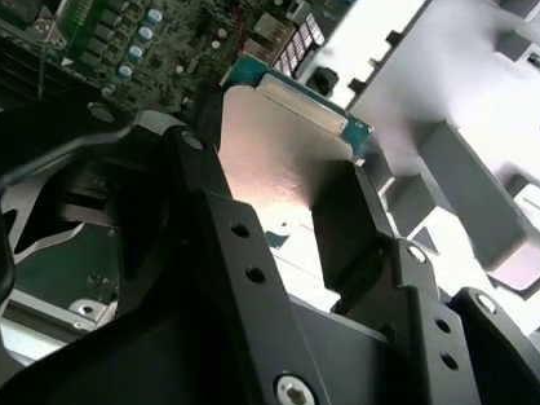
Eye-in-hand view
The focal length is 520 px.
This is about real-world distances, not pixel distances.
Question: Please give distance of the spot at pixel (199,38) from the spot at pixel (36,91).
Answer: 11.5 centimetres

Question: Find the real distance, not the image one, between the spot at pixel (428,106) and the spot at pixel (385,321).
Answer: 29.5 centimetres

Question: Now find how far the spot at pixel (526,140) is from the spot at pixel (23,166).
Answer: 38.2 centimetres

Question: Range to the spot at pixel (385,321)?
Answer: 10.1 centimetres

